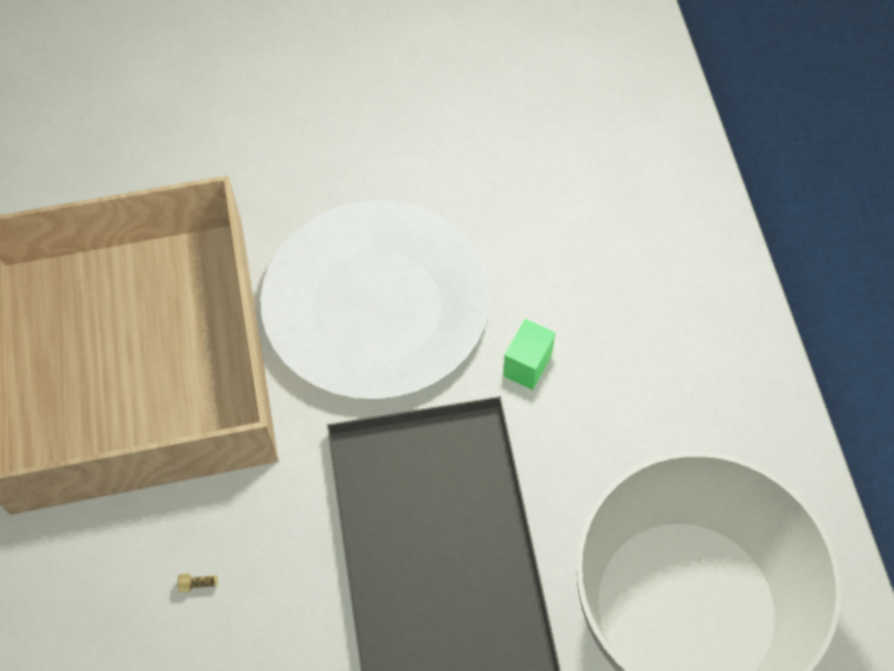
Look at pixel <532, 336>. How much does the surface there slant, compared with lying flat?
0°

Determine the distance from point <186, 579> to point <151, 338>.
237 millimeters

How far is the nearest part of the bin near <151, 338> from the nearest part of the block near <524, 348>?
209 millimeters

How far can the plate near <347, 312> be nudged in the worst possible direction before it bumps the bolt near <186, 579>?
181 millimeters

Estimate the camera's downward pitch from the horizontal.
62°

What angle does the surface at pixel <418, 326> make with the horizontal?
0°

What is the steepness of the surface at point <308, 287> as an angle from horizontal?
21°

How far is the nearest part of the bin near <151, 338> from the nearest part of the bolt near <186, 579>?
85 millimeters

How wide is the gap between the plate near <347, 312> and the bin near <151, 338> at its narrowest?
6 millimeters

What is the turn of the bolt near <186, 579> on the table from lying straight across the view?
4°

